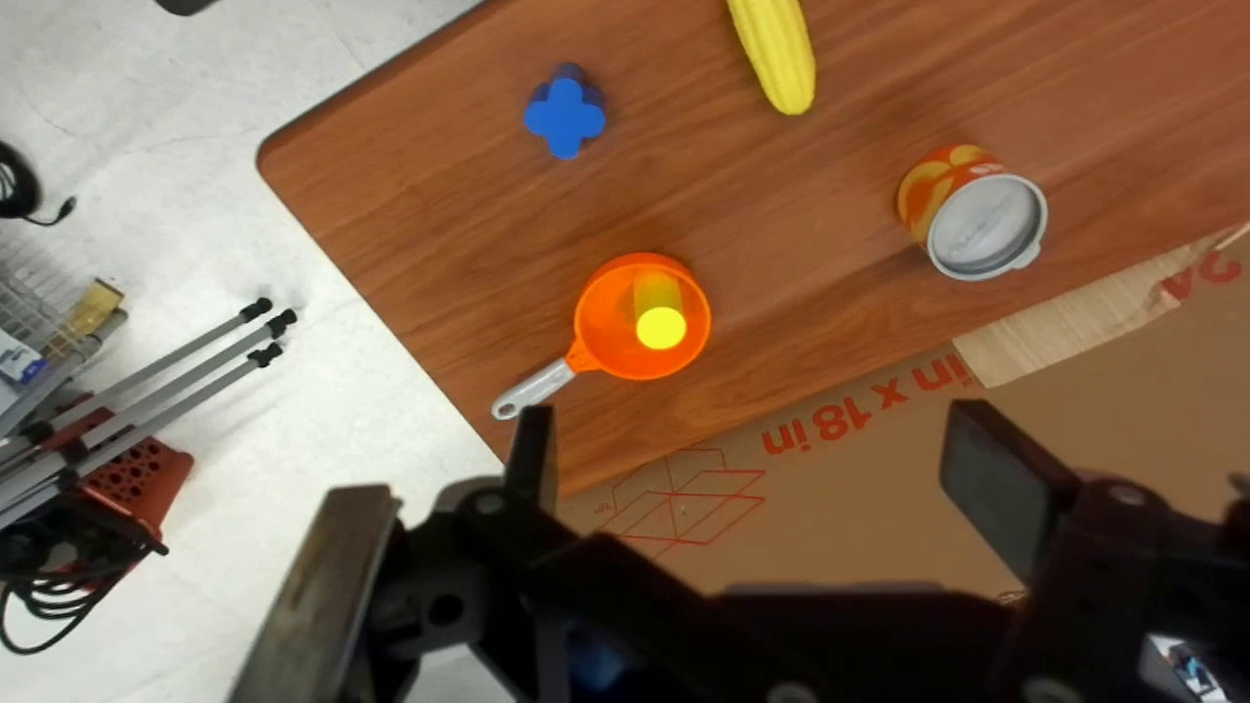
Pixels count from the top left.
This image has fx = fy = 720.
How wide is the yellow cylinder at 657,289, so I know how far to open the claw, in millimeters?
about 30 mm
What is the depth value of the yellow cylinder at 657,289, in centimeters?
about 45.6 cm
